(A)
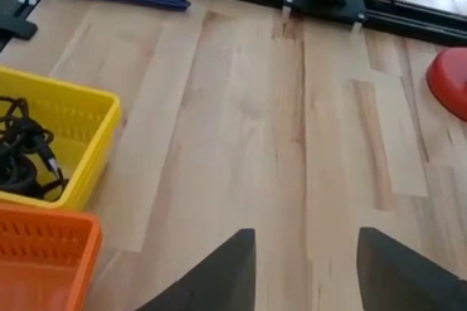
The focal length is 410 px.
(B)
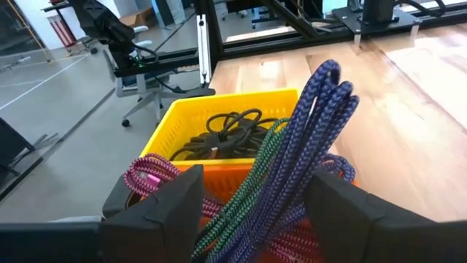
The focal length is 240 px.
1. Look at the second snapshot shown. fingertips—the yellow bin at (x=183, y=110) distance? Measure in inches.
7.9 inches
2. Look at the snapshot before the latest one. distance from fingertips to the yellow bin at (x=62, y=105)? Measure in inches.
11.9 inches
